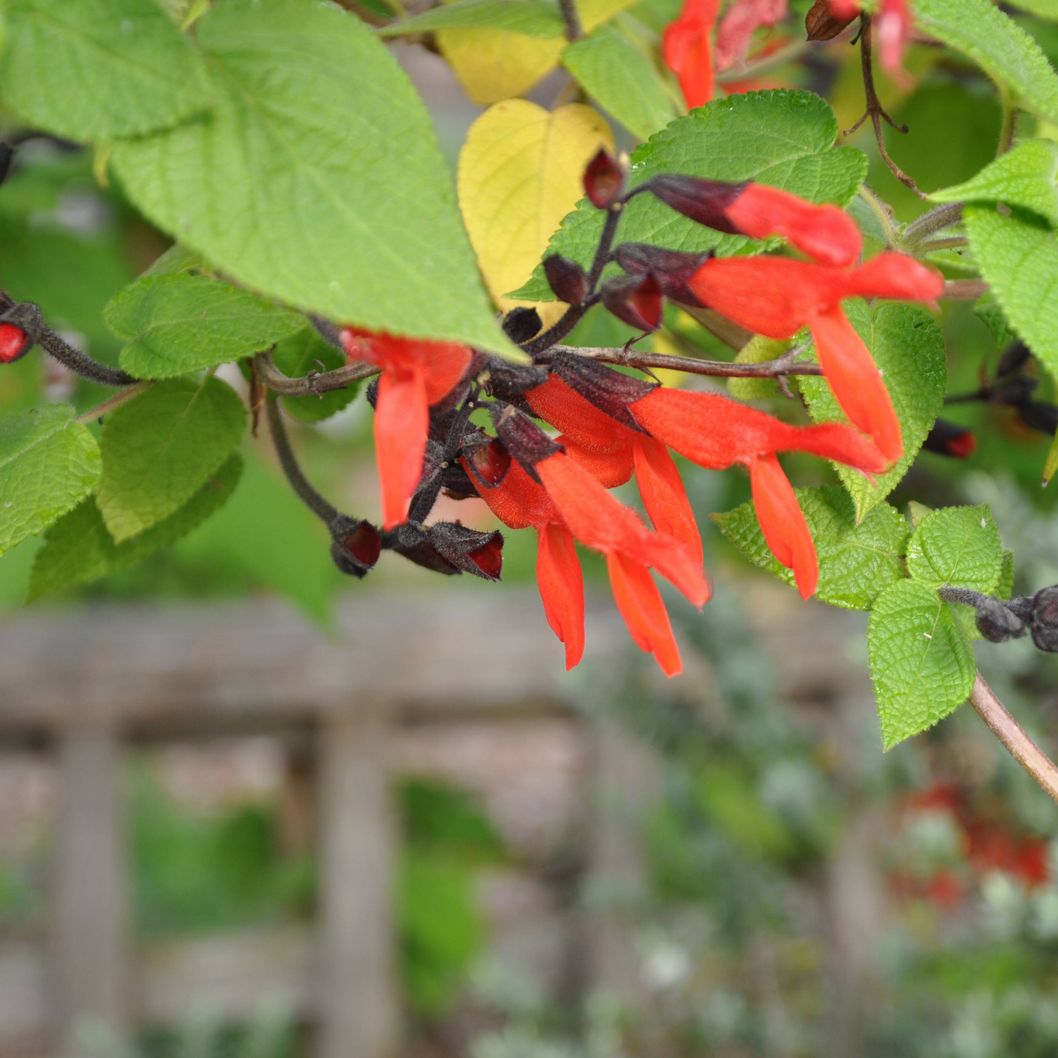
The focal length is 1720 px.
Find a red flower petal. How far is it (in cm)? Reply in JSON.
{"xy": [742, 432], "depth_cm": 22.3}
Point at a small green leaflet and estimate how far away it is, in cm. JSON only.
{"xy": [721, 153], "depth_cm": 23.1}
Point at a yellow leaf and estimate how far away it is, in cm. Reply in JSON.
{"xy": [522, 185], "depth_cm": 27.5}
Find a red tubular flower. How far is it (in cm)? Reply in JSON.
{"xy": [820, 311], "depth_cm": 20.7}
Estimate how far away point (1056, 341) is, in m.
0.198
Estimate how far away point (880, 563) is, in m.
0.246
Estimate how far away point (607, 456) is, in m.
0.236
